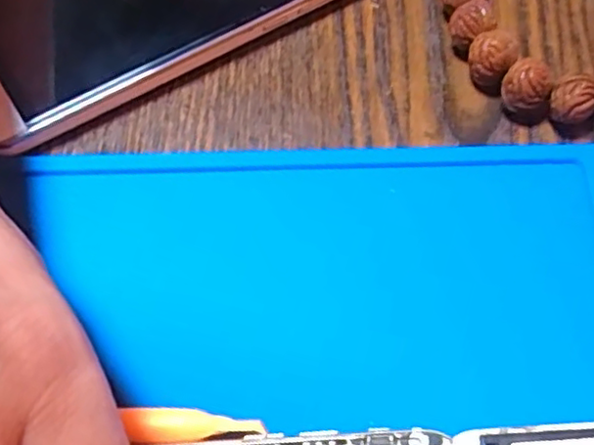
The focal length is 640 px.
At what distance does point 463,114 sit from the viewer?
19.6 centimetres

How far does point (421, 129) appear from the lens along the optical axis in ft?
0.64

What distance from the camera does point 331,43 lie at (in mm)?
214

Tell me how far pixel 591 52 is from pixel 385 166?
85mm

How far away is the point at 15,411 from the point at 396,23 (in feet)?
0.54

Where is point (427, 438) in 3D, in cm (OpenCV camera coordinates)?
(3.0, 5.0, 14.4)

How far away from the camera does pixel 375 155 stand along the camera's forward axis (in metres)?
0.19

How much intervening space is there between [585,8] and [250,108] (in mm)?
121

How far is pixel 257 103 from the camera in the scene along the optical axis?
20.4 centimetres

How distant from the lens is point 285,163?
0.19 meters

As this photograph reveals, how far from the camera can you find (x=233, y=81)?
21.0 cm

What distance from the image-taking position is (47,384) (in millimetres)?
116

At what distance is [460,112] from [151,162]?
9.3 centimetres

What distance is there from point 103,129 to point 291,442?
112 millimetres

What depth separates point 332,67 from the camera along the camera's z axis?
0.686 ft

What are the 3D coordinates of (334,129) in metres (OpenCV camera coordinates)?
(0.012, -0.028, 0.198)

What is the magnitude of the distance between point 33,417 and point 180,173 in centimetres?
9.2

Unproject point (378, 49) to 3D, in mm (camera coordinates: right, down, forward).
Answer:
(27, -57, 212)
